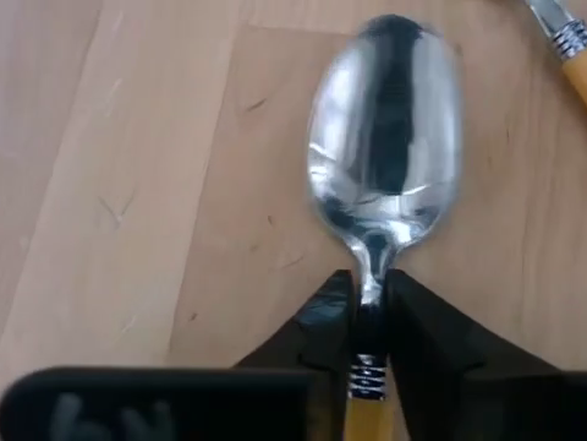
Input: How much distance separates the camera from the orange-handled spoon @ (387, 146)?
Output: 9.0 cm
Input: What distance separates the spot at pixel (300, 191) from the camera?
Output: 9.3 cm
Input: depth of the spot at pixel (299, 64)
Output: 10.0 cm
Input: How far is the spot at pixel (585, 42) from me, looking through this camera?
Output: 8.9 cm
Input: what is distance of the spot at pixel (500, 213) to the camera
Output: 8.7 cm
